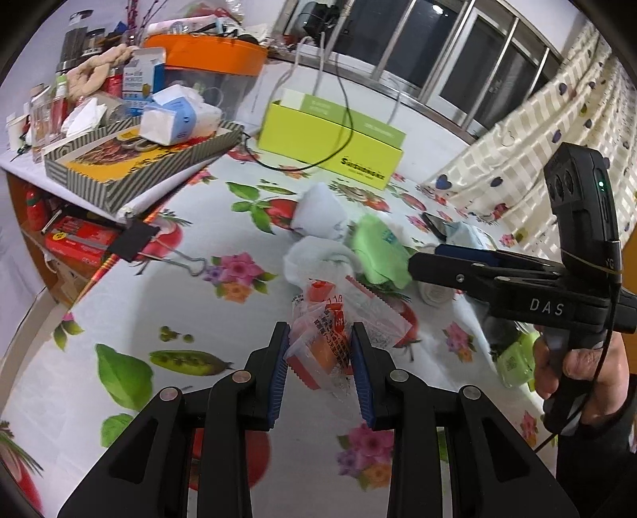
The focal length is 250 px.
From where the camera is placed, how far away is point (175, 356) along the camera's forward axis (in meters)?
0.12

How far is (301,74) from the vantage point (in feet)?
1.46

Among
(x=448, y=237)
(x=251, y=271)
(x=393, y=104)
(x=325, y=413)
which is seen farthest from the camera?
(x=393, y=104)

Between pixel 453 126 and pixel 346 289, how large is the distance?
23.64 inches

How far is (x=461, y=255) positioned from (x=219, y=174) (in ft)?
0.95

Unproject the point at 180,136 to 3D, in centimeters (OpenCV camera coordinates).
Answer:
(-20.6, -19.9, 28.9)

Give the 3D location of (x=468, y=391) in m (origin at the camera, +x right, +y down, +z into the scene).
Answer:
(0.049, 0.040, 0.061)

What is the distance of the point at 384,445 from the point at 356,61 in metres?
0.68

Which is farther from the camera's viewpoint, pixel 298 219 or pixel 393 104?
pixel 393 104

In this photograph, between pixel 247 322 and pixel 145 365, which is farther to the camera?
pixel 247 322

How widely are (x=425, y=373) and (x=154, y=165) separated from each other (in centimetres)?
33.6

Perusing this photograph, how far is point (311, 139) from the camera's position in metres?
0.38

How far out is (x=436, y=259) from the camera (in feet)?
0.45

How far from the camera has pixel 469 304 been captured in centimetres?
27.7

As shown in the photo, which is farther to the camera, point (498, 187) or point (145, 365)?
point (498, 187)

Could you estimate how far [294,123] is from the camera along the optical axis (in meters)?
0.36

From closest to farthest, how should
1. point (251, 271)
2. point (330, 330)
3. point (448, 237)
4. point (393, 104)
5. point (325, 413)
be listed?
point (330, 330)
point (325, 413)
point (251, 271)
point (448, 237)
point (393, 104)

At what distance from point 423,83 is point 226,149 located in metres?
0.56

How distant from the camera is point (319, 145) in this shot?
0.39 meters

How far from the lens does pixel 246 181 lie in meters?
0.29

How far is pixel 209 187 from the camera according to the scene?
255 mm

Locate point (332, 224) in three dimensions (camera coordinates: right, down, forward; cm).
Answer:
(1.5, -4.0, 22.1)

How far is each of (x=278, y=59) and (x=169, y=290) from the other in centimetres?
57.9
